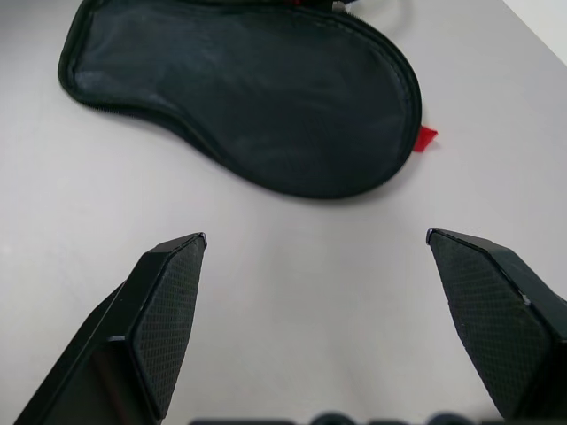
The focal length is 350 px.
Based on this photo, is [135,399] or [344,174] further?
[344,174]

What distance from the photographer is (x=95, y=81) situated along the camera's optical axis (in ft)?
0.834

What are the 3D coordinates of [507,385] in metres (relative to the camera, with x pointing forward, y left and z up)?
(0.069, -0.045, -0.034)

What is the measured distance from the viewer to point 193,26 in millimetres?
281

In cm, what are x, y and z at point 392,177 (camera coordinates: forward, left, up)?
(25.6, -8.3, 2.6)

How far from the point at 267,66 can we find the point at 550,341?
263mm

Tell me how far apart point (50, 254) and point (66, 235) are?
0.044ft

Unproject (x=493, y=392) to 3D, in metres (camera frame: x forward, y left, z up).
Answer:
(0.073, -0.045, -0.038)

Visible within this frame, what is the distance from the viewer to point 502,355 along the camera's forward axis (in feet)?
0.230

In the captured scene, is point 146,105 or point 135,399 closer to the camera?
point 135,399

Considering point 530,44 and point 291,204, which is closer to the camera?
point 291,204

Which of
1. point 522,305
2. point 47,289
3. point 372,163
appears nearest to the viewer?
point 522,305

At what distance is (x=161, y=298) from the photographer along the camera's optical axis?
0.233 ft

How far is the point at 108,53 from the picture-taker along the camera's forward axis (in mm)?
264

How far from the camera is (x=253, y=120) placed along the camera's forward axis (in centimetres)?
25.5

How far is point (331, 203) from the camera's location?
0.799 ft

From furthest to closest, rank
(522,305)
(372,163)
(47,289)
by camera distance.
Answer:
(372,163) > (47,289) > (522,305)

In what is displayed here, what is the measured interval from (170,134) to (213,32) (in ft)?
0.326

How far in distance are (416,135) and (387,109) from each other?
32 millimetres

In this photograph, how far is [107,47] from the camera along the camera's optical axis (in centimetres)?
26.6

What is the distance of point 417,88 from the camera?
0.939 feet

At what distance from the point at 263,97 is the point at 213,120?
0.143 ft

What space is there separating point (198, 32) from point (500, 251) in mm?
278
